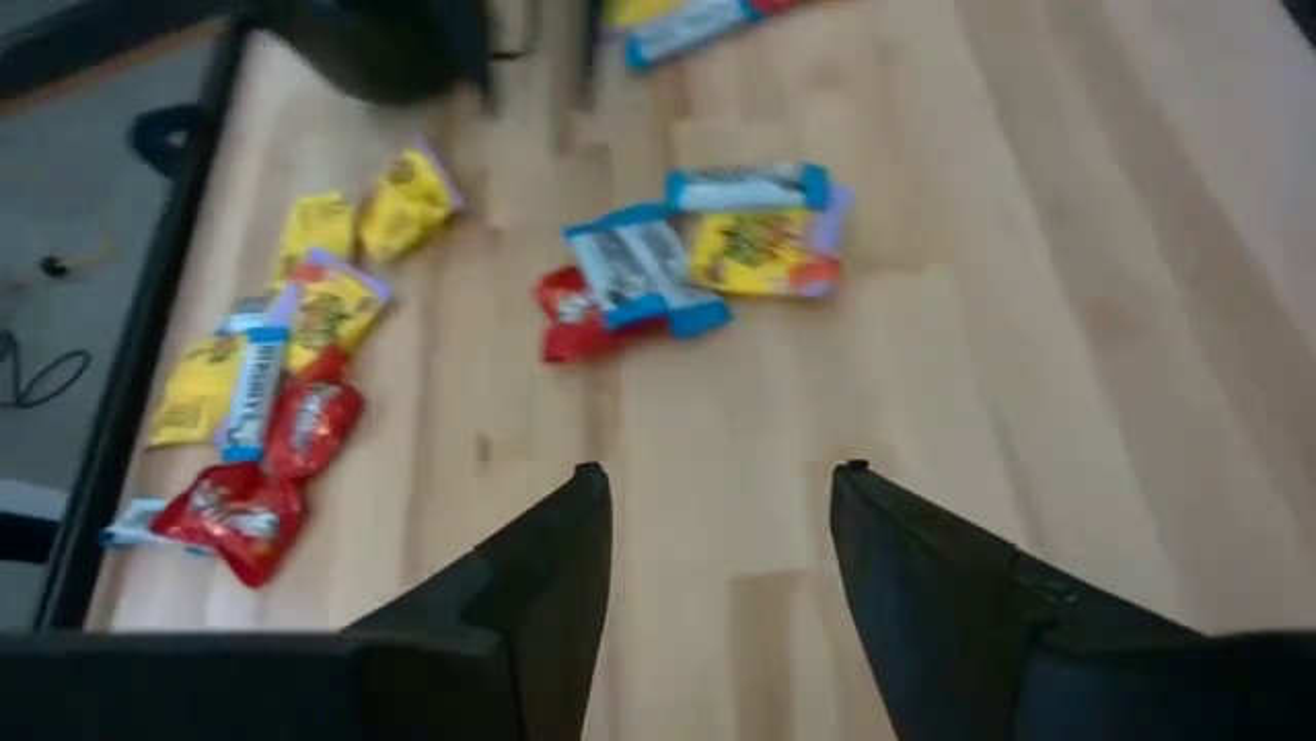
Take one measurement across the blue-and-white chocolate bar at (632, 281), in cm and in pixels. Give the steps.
True size ≈ 5.6 cm
Edge pixels: (595, 299), (687, 257)
Size in the image = √((687 - 595)² + (299 - 257)²) = 101 px
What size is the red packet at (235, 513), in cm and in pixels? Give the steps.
True size ≈ 6.8 cm
Edge pixels: (189, 486), (291, 545)
Size in the image = √((291 - 189)² + (545 - 486)²) = 118 px
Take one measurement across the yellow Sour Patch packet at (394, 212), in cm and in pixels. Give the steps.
True size ≈ 7.5 cm
Edge pixels: (363, 241), (444, 169)
Size in the image = √((444 - 363)² + (241 - 169)²) = 108 px
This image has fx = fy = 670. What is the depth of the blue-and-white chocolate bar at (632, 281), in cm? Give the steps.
Depth = focal length · true size / size in the image = 670 · 5.6 / 101 = 37.1 cm
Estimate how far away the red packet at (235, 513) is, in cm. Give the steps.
Depth = focal length · true size / size in the image = 670 · 6.8 / 118 = 38.6 cm
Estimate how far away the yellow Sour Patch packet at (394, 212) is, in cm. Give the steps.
Depth = focal length · true size / size in the image = 670 · 7.5 / 108 = 46.5 cm
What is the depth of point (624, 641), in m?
0.308
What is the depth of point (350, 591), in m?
0.362
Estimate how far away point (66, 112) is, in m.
2.531
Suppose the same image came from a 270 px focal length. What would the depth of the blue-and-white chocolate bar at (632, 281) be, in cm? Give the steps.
Depth = focal length · true size / size in the image = 270 · 5.6 / 101 = 15.0 cm
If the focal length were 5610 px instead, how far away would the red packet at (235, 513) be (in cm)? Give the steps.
Depth = focal length · true size / size in the image = 5610 · 6.8 / 118 = 323.3 cm
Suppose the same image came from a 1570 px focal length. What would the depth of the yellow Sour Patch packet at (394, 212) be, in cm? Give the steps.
Depth = focal length · true size / size in the image = 1570 · 7.5 / 108 = 109.0 cm
